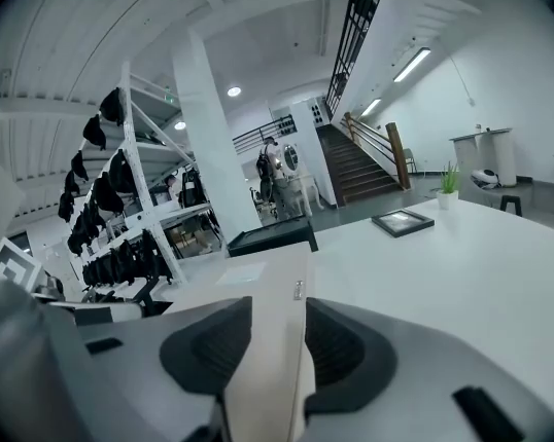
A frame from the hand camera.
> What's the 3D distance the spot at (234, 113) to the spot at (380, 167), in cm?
~551 cm
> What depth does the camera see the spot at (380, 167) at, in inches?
~123 in
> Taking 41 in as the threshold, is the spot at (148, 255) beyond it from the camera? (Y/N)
N
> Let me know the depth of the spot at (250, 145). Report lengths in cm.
~559 cm
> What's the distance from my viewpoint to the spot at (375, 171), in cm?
~310 cm
